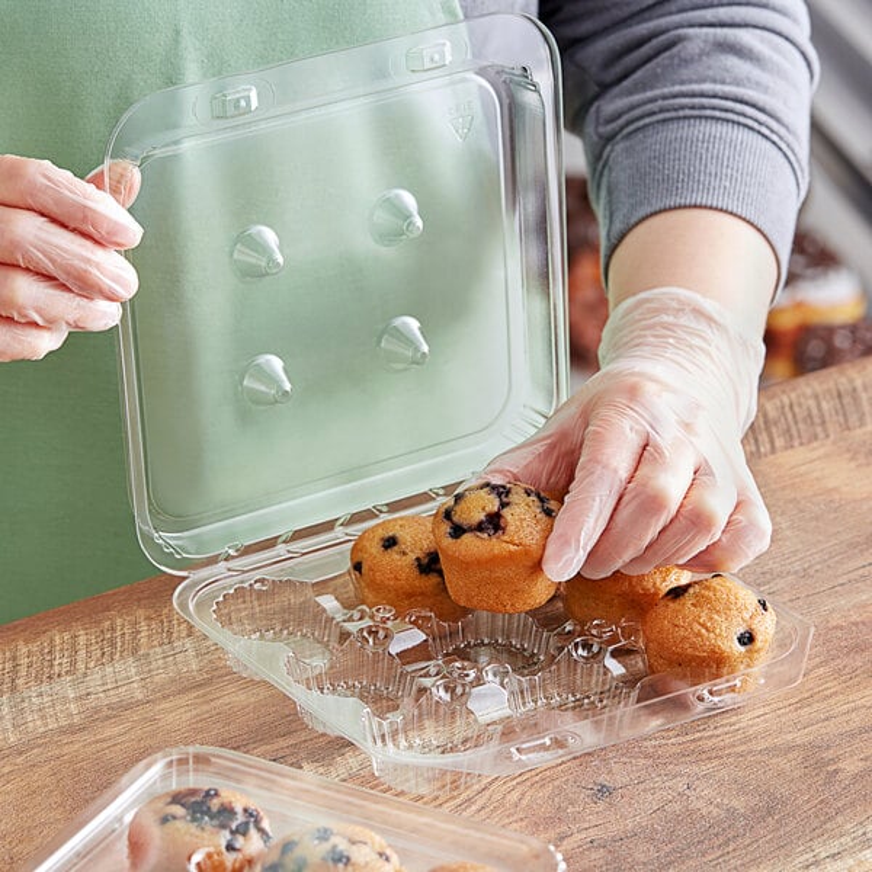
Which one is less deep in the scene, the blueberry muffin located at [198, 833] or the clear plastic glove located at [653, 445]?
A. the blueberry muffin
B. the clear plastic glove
A. the blueberry muffin
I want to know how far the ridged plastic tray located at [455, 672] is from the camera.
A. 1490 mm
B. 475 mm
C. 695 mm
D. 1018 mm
C. 695 mm
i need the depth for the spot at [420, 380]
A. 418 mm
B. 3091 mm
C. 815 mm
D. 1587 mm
C. 815 mm
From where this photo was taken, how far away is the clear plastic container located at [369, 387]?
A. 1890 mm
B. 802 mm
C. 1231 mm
B. 802 mm
